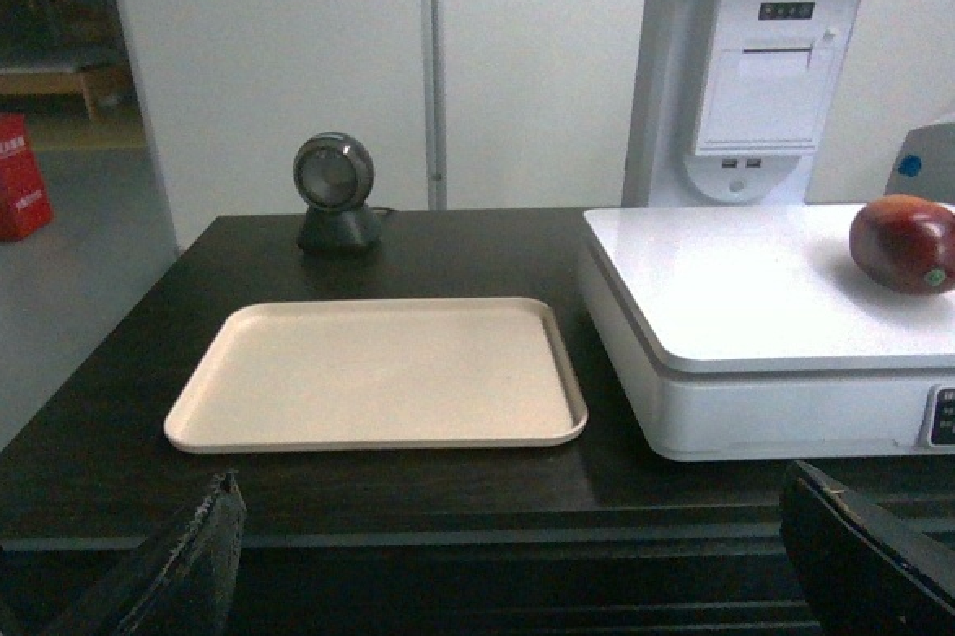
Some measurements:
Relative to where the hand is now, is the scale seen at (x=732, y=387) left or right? right
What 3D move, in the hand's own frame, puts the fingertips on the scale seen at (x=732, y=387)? 15.5 centimeters right, 14.0 centimeters down, 24.2 centimeters forward
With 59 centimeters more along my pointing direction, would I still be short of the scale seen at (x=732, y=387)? no
